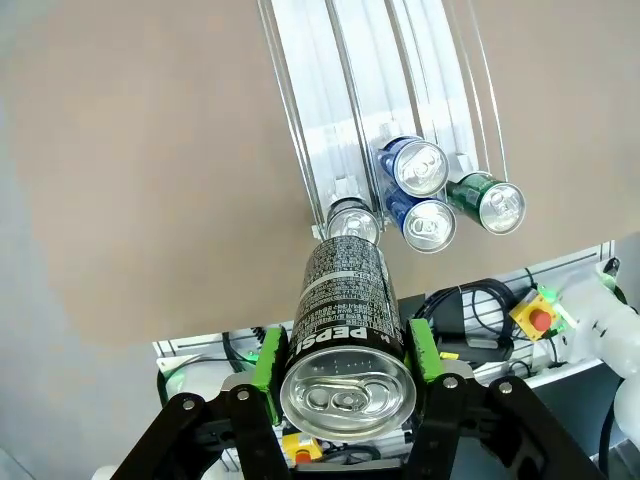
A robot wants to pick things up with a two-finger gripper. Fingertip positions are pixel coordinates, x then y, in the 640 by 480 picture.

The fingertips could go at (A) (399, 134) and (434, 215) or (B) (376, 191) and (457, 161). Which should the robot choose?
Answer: B

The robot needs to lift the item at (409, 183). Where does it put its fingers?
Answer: [[387, 198], [451, 187]]

